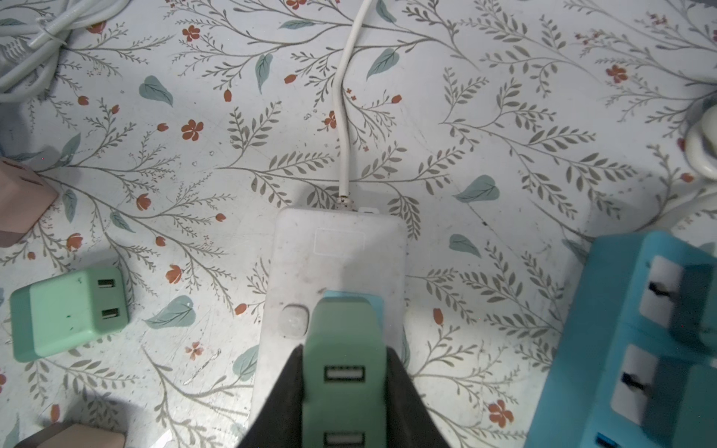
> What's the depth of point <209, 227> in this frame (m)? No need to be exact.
0.18
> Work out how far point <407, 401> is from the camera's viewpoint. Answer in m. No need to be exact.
0.07
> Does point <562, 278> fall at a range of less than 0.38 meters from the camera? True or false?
True
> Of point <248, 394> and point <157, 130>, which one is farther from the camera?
point <157, 130>
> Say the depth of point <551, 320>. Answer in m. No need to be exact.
0.16
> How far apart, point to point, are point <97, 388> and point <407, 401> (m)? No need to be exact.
0.21
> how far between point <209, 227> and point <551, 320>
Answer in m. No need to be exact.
0.24
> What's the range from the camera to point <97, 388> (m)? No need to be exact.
0.16
